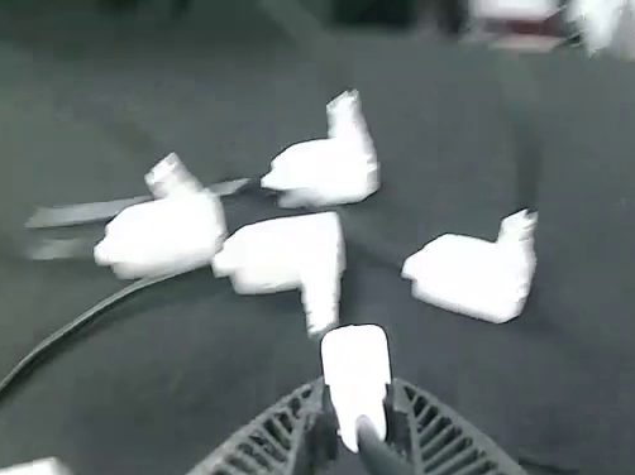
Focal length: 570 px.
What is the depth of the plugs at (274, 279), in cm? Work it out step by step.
Actual size ≈ 5.3 cm
Endpoints: (233, 285), (342, 271)
Apparent size = √((342 - 233)² + (285 - 271)²) = 110 px
Distance = focal length × actual size / apparent size = 570 × 5.3 / 110 = 27.5 cm
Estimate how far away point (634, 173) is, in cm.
32.6
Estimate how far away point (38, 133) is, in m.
0.327
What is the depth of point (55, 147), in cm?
32.2
